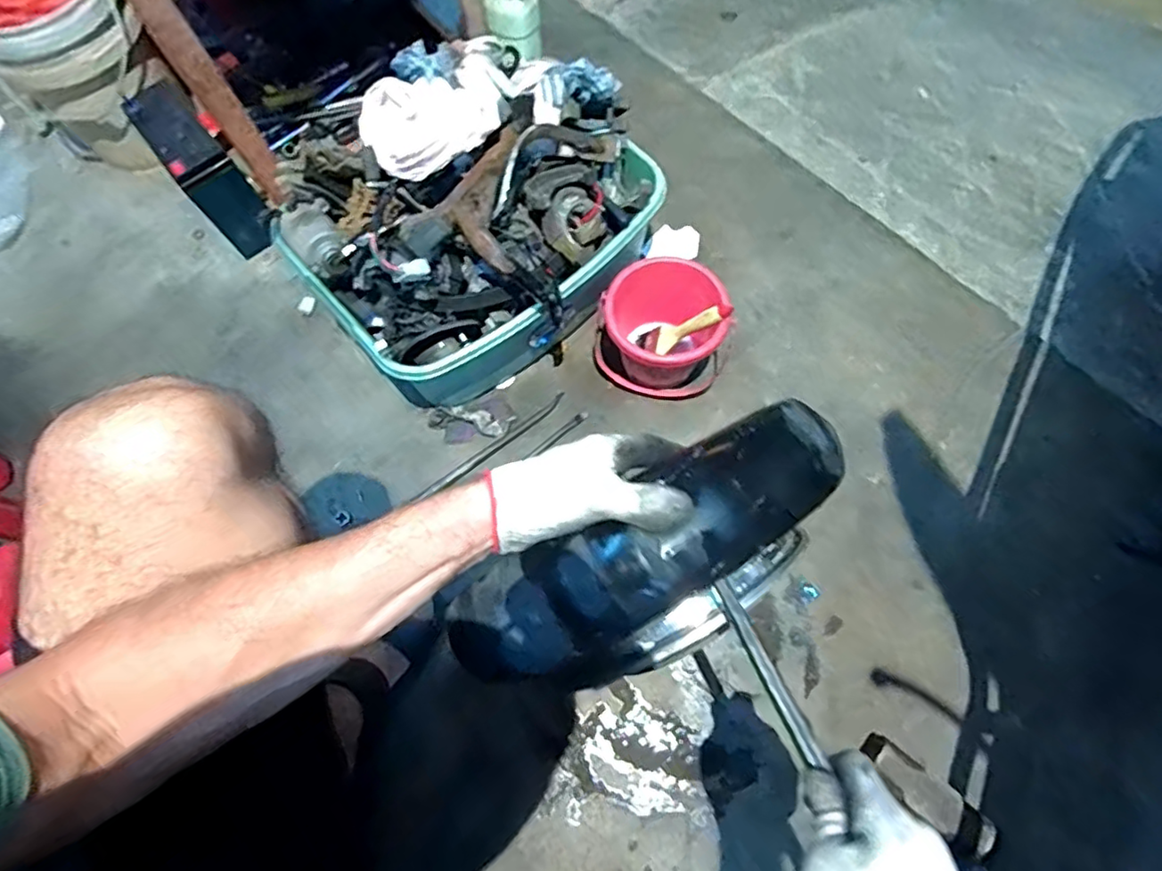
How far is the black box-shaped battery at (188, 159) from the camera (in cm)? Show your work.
Edges: (143, 88), (261, 251)
Physical span ≈ 30.0 cm
Apparent span = √((261 - 143)² + (251 - 88)²) = 201 px
Focal length ≈ 600 px
Distance = focal length · physical span / apparent span = 600 · 30.0 / 201 = 89.6 cm
